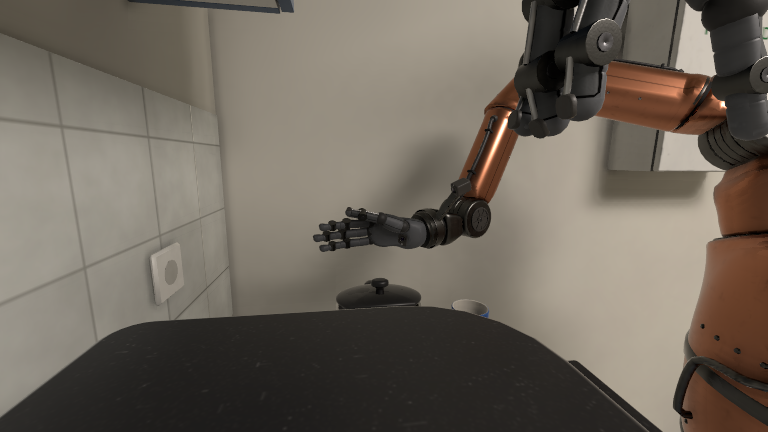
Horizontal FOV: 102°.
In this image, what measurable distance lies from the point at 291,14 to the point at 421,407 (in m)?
0.846

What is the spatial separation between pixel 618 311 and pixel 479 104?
32.20 inches

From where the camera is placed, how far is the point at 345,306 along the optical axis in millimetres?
392

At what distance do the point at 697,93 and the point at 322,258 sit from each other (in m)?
0.795

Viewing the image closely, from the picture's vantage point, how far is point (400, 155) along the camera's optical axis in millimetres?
823

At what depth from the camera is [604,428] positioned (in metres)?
0.112

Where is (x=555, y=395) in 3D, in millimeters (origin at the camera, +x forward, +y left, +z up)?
(127, -70, -73)

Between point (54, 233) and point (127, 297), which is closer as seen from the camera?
point (54, 233)

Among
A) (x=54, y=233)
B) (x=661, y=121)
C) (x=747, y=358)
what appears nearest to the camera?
(x=54, y=233)

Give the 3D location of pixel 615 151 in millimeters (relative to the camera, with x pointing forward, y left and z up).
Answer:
(892, -662, 184)

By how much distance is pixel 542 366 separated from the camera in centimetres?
14.5

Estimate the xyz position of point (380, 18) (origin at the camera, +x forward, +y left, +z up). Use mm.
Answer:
(757, 9, 479)

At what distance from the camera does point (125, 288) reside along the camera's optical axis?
40.6cm

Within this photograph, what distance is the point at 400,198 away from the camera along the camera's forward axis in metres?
0.843

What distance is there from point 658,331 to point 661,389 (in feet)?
0.772

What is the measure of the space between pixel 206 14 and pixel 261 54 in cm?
13.4

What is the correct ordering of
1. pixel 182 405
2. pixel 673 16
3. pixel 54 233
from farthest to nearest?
1. pixel 673 16
2. pixel 54 233
3. pixel 182 405

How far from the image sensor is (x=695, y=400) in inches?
17.34

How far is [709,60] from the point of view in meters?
0.743

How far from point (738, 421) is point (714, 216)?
93.7 centimetres

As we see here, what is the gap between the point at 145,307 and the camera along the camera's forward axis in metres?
0.447

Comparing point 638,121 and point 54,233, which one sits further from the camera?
point 638,121

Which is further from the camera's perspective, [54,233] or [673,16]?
[673,16]
